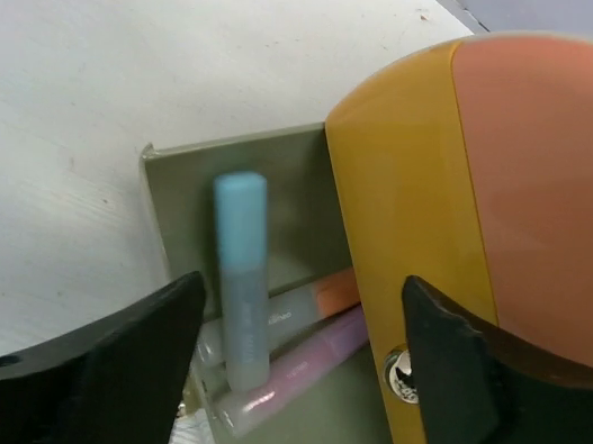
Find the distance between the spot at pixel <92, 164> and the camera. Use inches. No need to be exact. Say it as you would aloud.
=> ten inches
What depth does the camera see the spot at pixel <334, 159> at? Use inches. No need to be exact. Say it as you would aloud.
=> eight inches
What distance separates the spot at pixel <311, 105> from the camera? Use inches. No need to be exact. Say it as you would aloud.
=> twelve inches
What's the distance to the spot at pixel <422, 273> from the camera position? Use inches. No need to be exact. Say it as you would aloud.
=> six inches
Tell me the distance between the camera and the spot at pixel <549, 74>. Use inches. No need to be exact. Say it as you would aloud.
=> four inches
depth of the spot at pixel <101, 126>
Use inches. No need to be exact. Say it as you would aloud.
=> ten inches
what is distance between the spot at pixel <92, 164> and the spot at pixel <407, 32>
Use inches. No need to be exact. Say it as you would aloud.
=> ten inches
